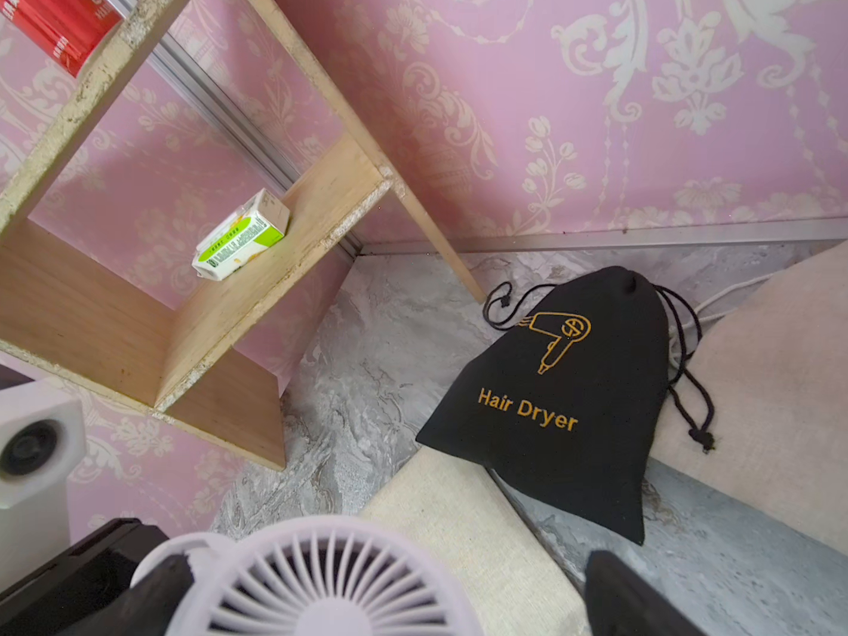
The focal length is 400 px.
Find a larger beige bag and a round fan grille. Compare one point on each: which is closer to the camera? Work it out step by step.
Larger beige bag: pixel (826, 369), depth ≈ 24.6 cm
Round fan grille: pixel (328, 620), depth ≈ 8.0 cm
Compare the depths: 8.0 < 24.6
Answer: round fan grille
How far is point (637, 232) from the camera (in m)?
0.457
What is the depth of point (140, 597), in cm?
7.8
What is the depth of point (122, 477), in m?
0.644
